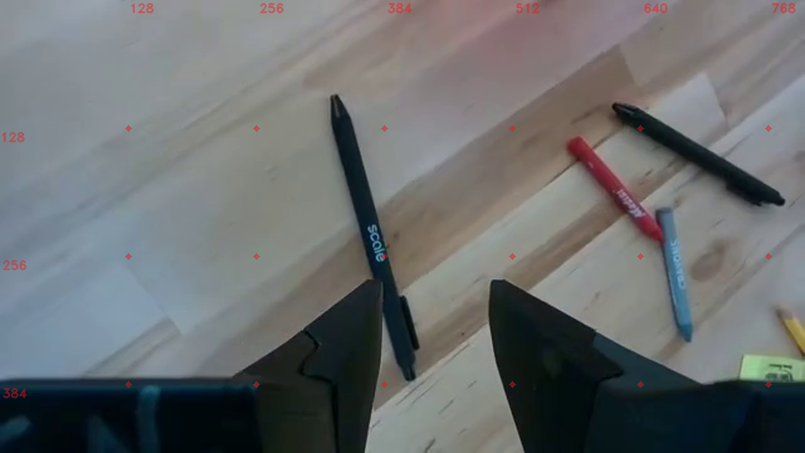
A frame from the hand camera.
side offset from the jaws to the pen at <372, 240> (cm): left 2.6
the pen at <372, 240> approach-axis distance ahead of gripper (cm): 8.9
